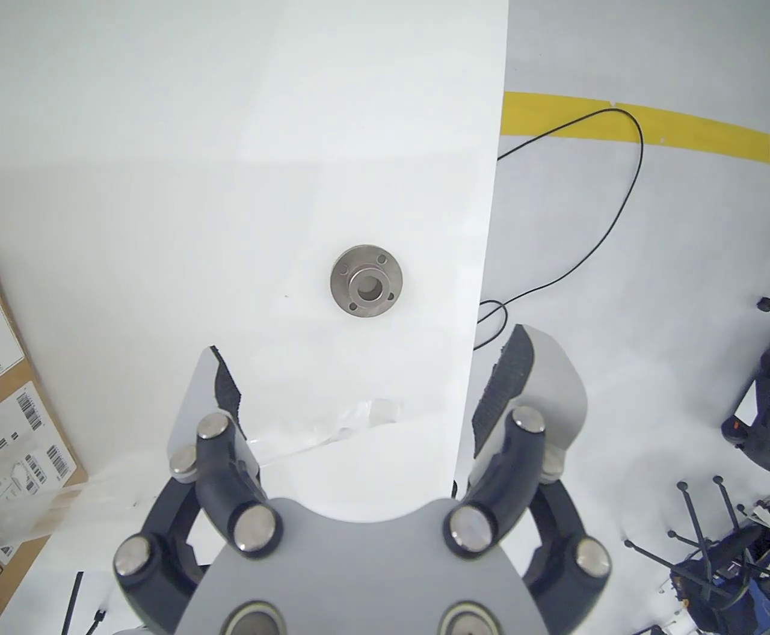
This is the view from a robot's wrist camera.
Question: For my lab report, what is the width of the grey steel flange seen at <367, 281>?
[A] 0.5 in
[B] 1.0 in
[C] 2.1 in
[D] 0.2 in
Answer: [C] 2.1 in

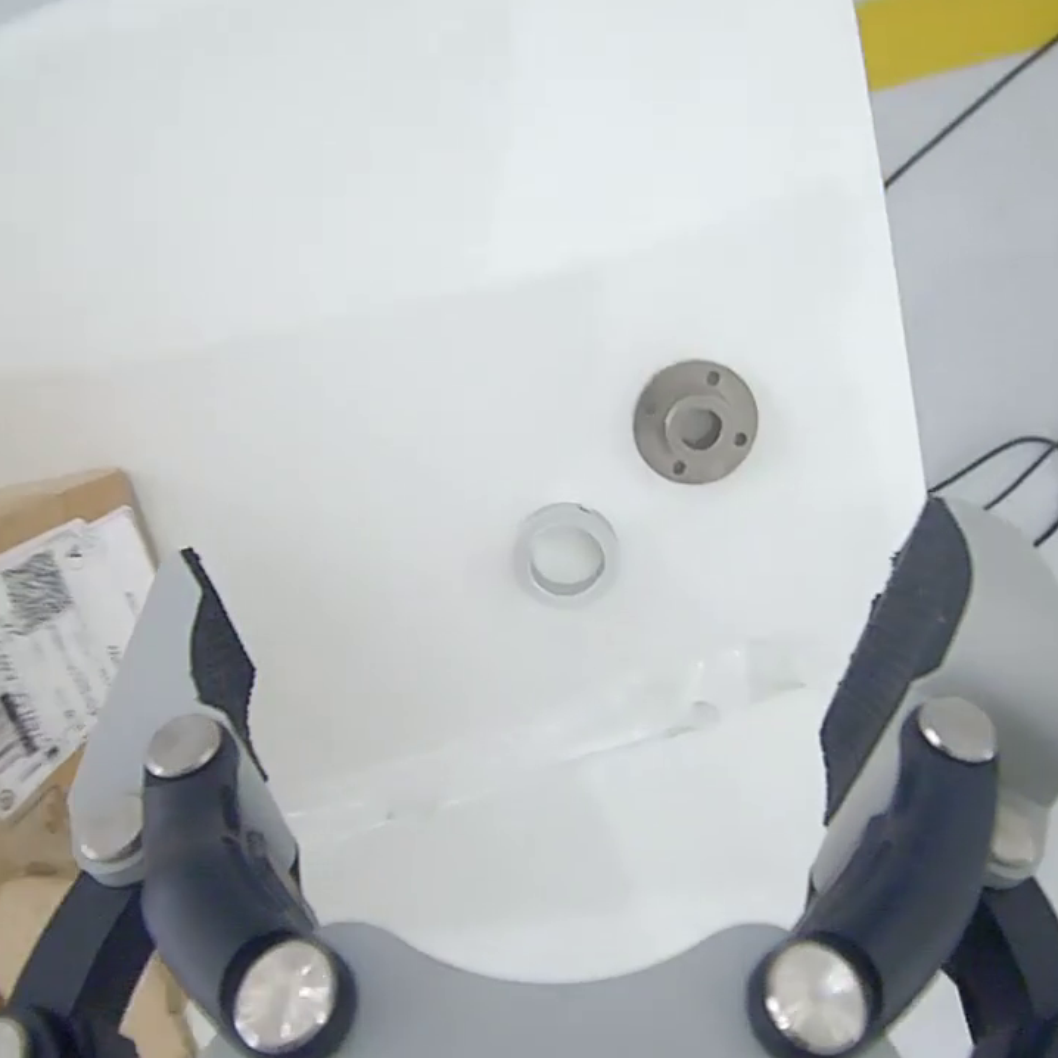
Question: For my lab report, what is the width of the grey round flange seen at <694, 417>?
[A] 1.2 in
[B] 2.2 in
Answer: [B] 2.2 in

